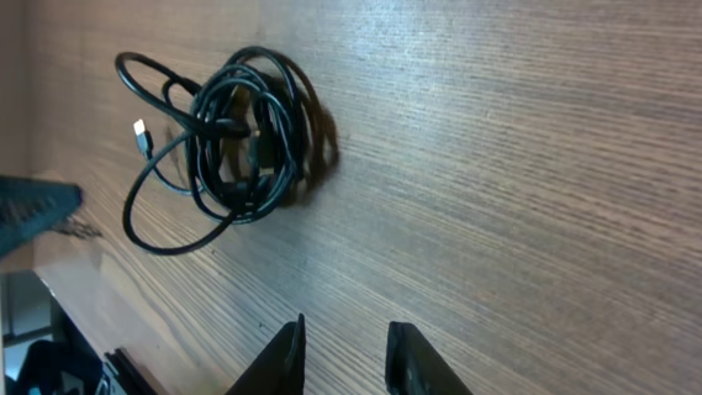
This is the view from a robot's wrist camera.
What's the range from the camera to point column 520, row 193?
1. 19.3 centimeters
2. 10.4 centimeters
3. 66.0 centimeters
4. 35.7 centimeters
1
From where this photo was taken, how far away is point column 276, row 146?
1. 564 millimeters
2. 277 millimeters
2
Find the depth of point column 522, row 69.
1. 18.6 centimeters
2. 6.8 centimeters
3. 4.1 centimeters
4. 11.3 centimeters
1
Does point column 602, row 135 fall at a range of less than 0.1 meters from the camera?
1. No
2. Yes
1
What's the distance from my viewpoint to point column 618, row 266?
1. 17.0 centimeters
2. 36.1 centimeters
1
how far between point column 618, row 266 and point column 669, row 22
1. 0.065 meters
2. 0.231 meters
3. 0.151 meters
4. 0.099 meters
4
